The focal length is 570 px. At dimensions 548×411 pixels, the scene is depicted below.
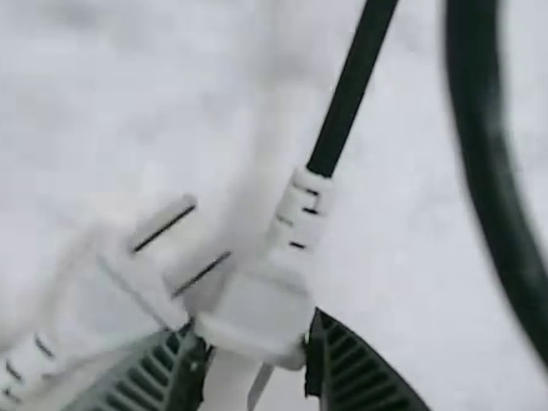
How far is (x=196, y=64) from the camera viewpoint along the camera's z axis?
0.102 metres

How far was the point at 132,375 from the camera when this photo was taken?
0.331 ft

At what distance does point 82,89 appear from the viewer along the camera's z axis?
0.311ft

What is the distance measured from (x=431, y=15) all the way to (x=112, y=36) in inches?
2.47

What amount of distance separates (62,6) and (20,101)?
17mm

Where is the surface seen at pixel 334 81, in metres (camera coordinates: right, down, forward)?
(0.012, -0.025, 0.116)

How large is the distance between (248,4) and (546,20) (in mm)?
72

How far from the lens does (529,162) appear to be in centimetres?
15.0

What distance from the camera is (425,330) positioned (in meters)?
0.164

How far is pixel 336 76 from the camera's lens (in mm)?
116

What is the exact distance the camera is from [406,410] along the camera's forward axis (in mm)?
96

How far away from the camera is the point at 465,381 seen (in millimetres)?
183

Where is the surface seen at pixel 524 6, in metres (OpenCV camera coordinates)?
(0.054, -0.043, 0.127)

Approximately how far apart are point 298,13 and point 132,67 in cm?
3.3

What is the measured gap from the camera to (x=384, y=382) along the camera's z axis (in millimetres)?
102

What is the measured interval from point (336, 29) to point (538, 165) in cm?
7.3

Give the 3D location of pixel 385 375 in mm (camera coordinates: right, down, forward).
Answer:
(20, 31, 103)
